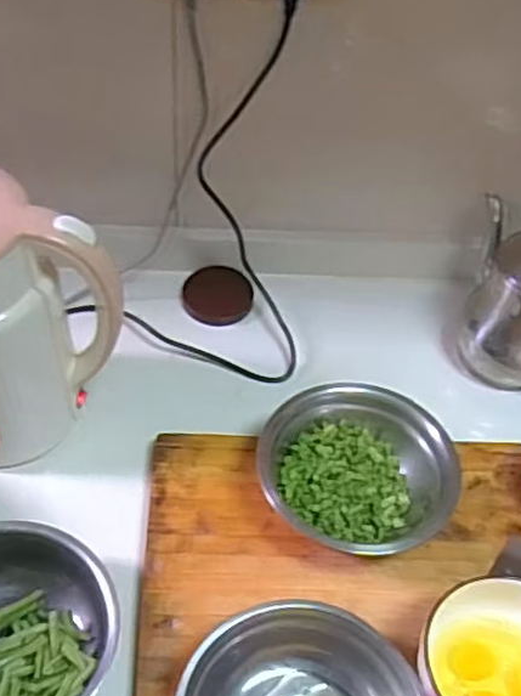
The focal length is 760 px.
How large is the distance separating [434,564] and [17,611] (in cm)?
37.2

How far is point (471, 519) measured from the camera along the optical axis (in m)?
0.71

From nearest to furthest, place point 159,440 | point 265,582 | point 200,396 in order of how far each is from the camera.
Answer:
point 265,582 < point 159,440 < point 200,396

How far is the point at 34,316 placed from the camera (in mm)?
627

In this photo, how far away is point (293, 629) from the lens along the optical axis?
57.3 centimetres

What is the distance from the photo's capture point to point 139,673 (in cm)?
58.5

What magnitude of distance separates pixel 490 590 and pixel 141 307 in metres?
0.48

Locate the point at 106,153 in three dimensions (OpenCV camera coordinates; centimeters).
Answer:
(-26.0, -32.0, 130.8)

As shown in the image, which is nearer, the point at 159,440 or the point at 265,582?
the point at 265,582

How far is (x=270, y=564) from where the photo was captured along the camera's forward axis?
658mm

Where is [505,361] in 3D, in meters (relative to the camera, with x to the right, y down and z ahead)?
(0.264, 0.018, 0.848)

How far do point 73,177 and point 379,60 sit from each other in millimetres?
524

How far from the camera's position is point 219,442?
743 mm

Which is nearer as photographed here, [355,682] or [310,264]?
[355,682]

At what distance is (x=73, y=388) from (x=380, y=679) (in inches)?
14.69

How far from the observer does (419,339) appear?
0.97m

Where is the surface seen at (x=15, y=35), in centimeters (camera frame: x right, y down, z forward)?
(-36.7, -45.8, 117.4)

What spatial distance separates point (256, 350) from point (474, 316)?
232mm

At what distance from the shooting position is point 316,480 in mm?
680

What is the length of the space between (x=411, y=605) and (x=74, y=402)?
36.6 centimetres

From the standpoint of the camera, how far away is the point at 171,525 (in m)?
0.67

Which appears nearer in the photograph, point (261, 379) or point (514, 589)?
point (514, 589)

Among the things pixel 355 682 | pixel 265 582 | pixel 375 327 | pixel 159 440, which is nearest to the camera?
pixel 355 682
